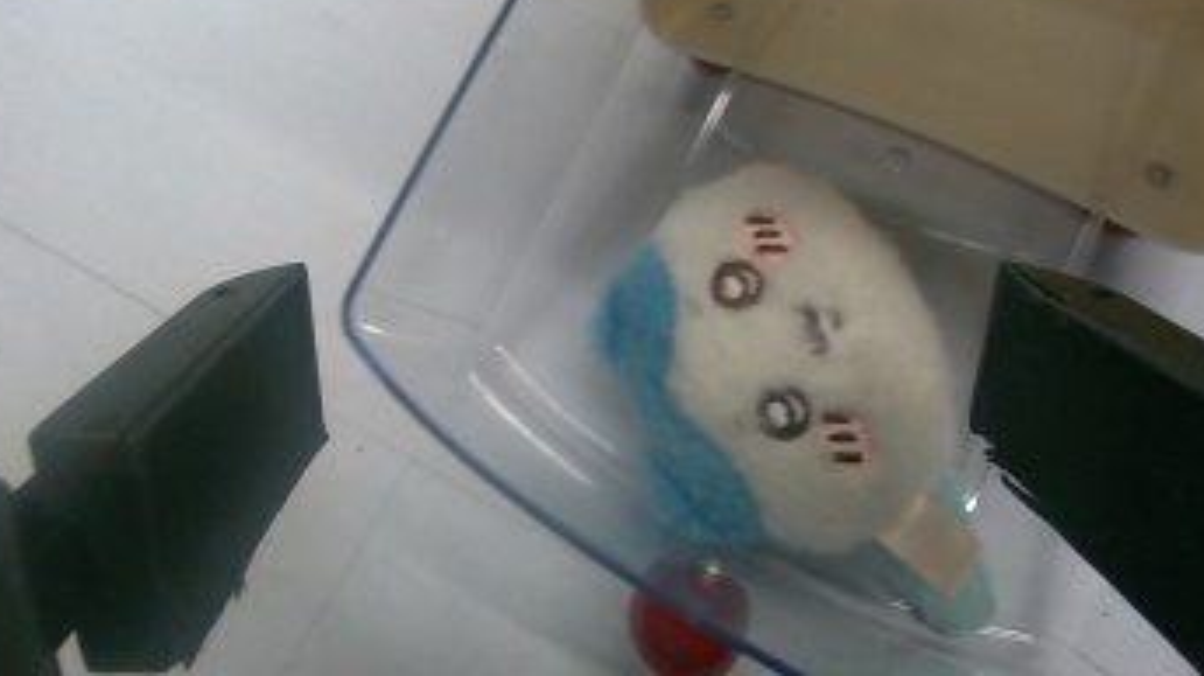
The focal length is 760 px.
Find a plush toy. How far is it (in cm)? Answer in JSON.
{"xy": [771, 345], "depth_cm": 11.7}
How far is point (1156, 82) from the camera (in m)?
0.156
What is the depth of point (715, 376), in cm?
11.8
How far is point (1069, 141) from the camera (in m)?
0.152
